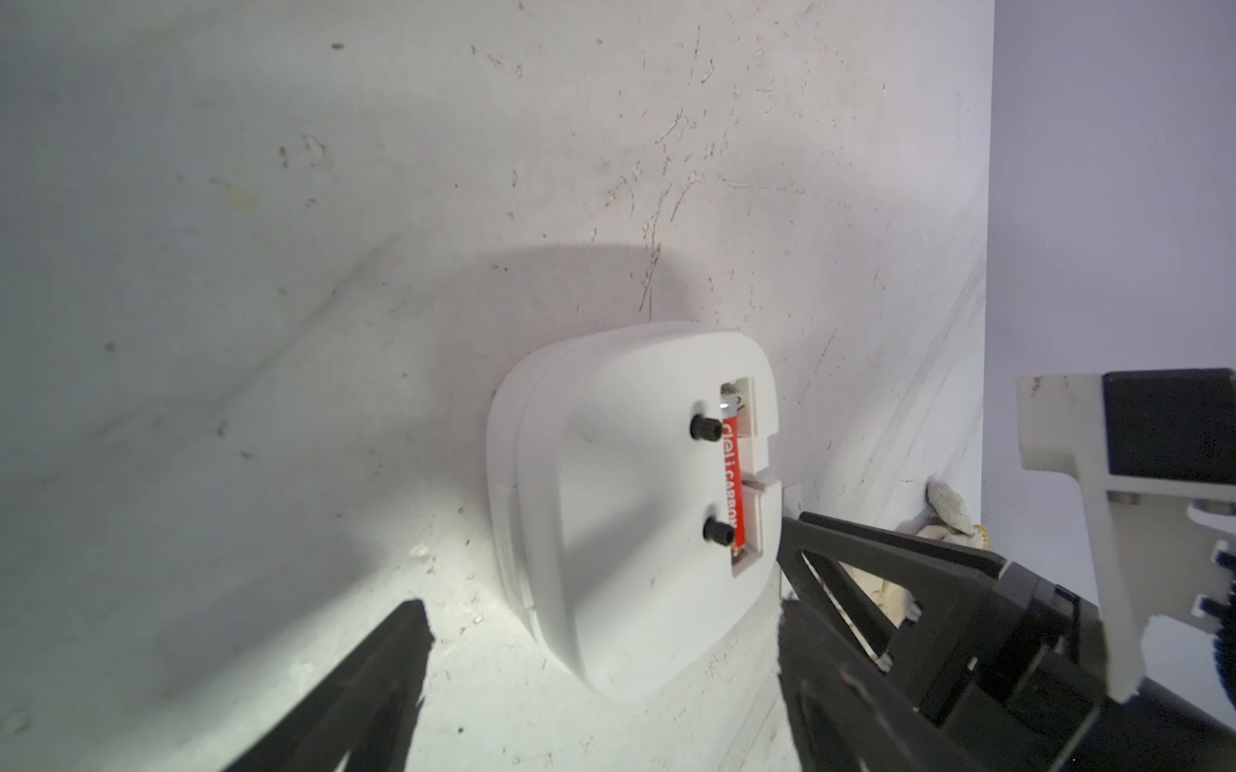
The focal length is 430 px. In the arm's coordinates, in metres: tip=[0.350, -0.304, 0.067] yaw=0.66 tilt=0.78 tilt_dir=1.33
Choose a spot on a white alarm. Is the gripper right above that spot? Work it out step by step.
White alarm: at (602, 534)
Spot straight below the gripper: (590, 611)
Gap right in the picture: about 0.004 m
Gap up in the picture: about 0.016 m
Picture right, in the arm's axes = (cos(yaw), sin(yaw)) = (cos(0.66), sin(0.66)) = (0.790, 0.613)
Picture up, in the arm's axes = (-sin(yaw), cos(yaw)) = (-0.613, 0.790)
Move = gap right * picture right + gap up * picture up = 0.004 * (0.790, 0.613) + 0.016 * (-0.613, 0.790) = (-0.007, 0.015) m
Goal = tip + move = (0.350, -0.304) + (-0.007, 0.015) = (0.343, -0.289) m
Length of the move = sqrt((-0.007)^2 + 0.015^2) = 0.017 m
Lined up (within 0.02 m)? 0.017 < 0.02, so yes
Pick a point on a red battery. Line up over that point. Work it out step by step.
Red battery: at (731, 482)
Spot straight below the gripper: (590, 611)
Gap right in the picture: about 0.056 m
Gap up in the picture: about 0.020 m
Picture right, in the arm's axes = (cos(yaw), sin(yaw)) = (cos(0.66), sin(0.66)) = (0.790, 0.613)
Picture up, in the arm's axes = (-sin(yaw), cos(yaw)) = (-0.613, 0.790)
Move = gap right * picture right + gap up * picture up = 0.056 * (0.790, 0.613) + 0.020 * (-0.613, 0.790) = (0.032, 0.050) m
Goal = tip + move = (0.350, -0.304) + (0.032, 0.050) = (0.382, -0.254) m
Length of the move = sqrt(0.032^2 + 0.050^2) = 0.059 m
Already lined up (within 0.02 m)? 0.059 >= 0.02, so no
